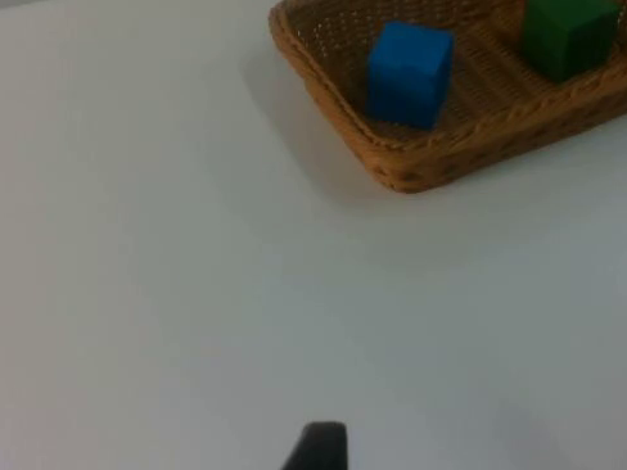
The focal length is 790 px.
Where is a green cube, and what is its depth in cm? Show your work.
Location: (568, 32)
Edges: (525, 22), (615, 37)
Size in pixels = sqrt((615 - 525)^2 + (37 - 22)^2) = 91 px
Actual size ≈ 6.8 cm
Depth = focal length * actual size / size in pixels = 790 * 6.8 / 91 = 59.0 cm
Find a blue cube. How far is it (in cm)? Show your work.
Location: (411, 57)
Edges: (398, 122), (417, 26)
Size in pixels = sqrt((417 - 398)^2 + (122 - 26)^2) = 98 px
Actual size ≈ 6.8 cm
Depth = focal length * actual size / size in pixels = 790 * 6.8 / 98 = 54.8 cm
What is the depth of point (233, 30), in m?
0.668
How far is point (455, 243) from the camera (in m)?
0.519
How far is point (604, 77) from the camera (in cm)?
52.9
